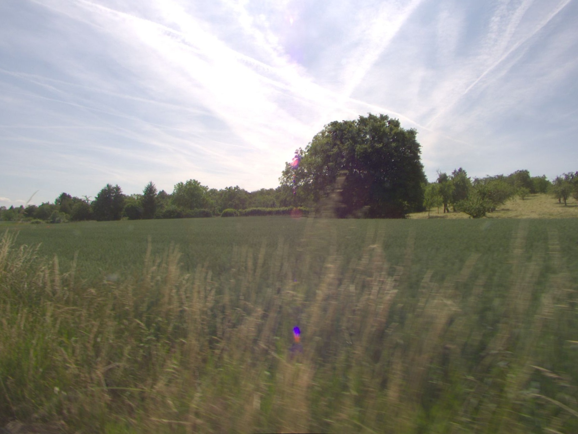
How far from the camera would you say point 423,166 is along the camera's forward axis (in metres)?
41.6

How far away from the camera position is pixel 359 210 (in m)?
42.2

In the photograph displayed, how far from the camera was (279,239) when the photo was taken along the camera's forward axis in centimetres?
1014

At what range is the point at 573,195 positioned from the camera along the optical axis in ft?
234

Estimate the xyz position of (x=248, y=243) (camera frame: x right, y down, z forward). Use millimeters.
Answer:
(-1131, 722, 9981)

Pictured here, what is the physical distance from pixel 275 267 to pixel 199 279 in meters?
1.27

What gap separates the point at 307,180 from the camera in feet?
169

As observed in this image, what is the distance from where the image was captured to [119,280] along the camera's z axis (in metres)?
4.39

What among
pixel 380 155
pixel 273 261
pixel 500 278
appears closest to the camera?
pixel 500 278

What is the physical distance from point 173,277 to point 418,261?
3385 mm

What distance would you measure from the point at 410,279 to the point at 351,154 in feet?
127

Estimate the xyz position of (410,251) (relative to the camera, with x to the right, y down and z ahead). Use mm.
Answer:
(2289, 629, 6650)

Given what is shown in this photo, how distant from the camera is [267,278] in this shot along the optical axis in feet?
15.8

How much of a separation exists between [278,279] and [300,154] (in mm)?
46697

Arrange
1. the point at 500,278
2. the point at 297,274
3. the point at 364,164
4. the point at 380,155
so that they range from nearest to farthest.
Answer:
the point at 500,278, the point at 297,274, the point at 380,155, the point at 364,164

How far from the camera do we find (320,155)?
57.8 m

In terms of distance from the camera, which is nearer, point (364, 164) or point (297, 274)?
point (297, 274)

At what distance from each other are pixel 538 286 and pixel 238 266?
402 cm

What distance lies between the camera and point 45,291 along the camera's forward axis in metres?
3.80

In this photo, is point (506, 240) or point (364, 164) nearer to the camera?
point (506, 240)

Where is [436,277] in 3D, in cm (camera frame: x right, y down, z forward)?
(162, 64, 389)

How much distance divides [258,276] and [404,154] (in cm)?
3980

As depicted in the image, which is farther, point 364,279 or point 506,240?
point 506,240
